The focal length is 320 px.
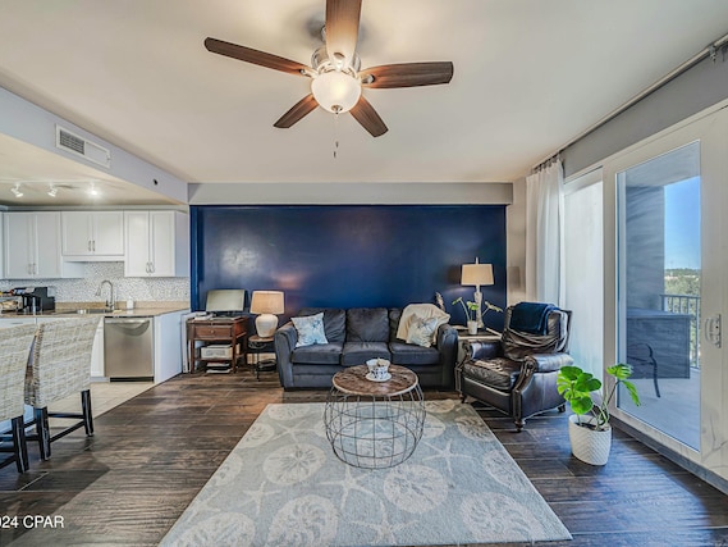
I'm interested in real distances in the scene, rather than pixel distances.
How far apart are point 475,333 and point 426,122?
2552mm

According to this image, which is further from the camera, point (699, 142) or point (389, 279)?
point (389, 279)

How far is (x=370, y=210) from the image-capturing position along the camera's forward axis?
477 cm

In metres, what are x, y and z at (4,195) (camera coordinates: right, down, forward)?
(-4.50, -0.98, 4.25)

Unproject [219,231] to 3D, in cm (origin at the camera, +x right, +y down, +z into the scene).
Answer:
(-216, -64, 491)

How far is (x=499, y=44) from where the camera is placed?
1787mm

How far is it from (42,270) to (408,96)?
536 centimetres

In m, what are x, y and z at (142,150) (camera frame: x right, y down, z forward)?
(-2.35, -1.31, 3.52)

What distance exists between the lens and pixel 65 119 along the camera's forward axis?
2841 millimetres

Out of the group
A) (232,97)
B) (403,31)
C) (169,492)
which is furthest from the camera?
(232,97)

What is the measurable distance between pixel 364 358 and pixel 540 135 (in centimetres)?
299

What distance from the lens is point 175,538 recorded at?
169 cm

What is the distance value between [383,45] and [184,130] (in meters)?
2.10

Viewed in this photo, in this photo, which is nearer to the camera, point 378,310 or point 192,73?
point 192,73

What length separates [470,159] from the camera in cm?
365

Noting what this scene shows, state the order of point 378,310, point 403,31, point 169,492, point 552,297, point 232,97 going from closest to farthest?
point 403,31
point 169,492
point 232,97
point 552,297
point 378,310

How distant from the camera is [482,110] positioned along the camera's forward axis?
99.5 inches

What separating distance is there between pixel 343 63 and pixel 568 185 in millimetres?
2952

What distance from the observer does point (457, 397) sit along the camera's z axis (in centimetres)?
342

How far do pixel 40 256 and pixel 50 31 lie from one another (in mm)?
4039

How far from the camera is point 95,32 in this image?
181 cm

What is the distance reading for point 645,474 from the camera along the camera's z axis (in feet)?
6.67

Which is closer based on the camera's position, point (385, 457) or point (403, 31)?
point (403, 31)
